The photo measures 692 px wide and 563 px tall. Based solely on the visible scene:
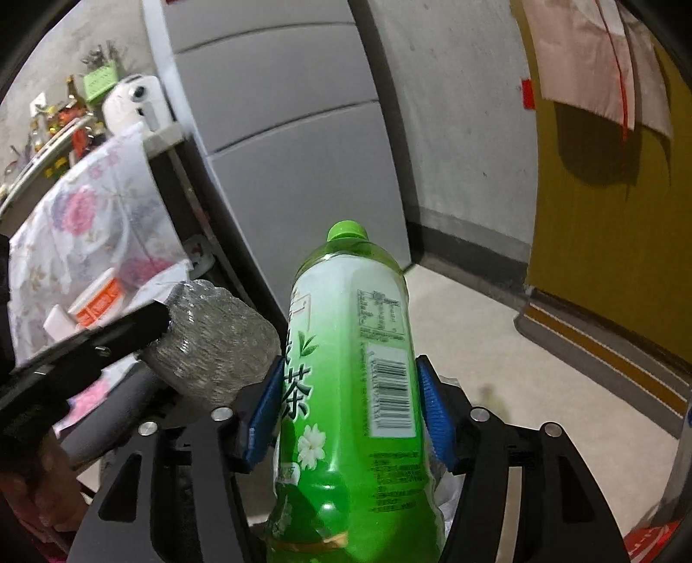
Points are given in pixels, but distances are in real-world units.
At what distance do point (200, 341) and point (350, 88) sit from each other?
2.348 ft

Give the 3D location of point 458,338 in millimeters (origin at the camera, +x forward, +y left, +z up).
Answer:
(703, -312, -119)

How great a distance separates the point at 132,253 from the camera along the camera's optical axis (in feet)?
1.41

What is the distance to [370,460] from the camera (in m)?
0.07

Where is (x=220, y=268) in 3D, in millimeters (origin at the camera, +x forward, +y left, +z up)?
(735, 382, 81)

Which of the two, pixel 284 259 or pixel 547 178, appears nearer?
pixel 547 178

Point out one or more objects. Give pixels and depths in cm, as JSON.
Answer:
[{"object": "bottle", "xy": [350, 368], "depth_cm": 9.2}]

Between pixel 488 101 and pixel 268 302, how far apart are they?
0.82m

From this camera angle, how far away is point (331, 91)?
20.72 inches

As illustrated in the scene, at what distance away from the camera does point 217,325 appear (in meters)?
0.14

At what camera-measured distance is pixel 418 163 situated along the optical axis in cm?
77.6

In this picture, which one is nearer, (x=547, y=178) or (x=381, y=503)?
(x=381, y=503)

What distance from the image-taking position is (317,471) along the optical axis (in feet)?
0.23

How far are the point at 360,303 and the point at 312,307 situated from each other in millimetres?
21

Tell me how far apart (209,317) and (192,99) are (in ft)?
1.71

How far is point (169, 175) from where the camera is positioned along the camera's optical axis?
526 millimetres

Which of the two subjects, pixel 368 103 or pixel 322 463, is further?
pixel 368 103

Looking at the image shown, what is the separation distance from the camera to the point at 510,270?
72.5 centimetres
